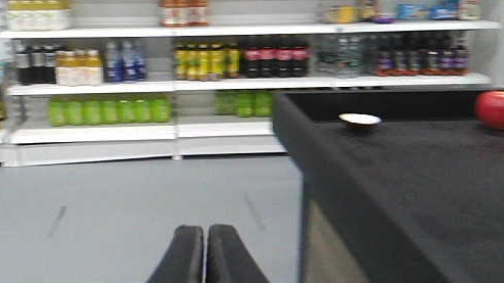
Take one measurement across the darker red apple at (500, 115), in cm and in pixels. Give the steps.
Physical size ≈ 8.5 cm
Edges: (500, 91), (500, 129)
Size in the image = 129 - 91 = 38 px
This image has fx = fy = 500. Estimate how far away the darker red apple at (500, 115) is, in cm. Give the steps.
Distance from the camera = focal length * physical size / size in the image = 500 * 8.5 / 38 = 111.8 cm
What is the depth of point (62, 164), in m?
2.778
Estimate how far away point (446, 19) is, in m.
3.014
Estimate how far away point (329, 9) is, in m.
3.111
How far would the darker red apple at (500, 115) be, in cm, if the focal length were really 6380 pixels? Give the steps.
Distance from the camera = focal length * physical size / size in the image = 6380 * 8.5 / 38 = 1427.1 cm
